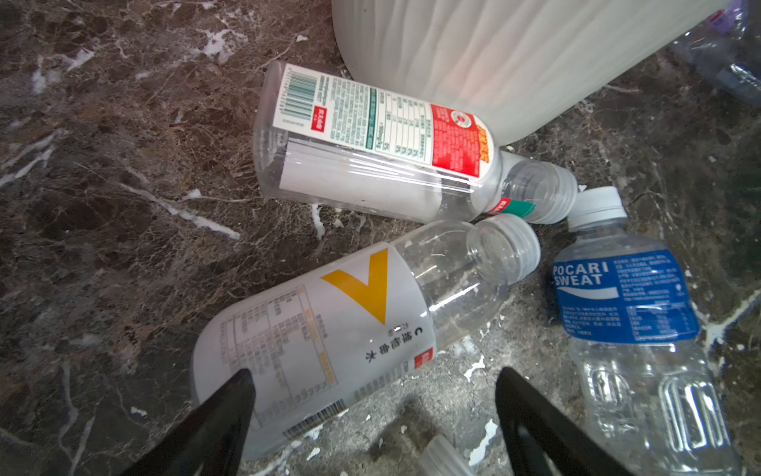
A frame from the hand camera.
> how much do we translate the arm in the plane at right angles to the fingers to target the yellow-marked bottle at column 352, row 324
0.008 m left and 0.001 m up
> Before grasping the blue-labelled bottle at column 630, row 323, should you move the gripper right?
Yes
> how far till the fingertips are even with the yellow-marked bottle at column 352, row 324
0.025 m
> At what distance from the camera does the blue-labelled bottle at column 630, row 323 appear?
0.148 m
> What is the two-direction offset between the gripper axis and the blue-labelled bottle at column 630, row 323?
0.144 m right and 0.022 m down
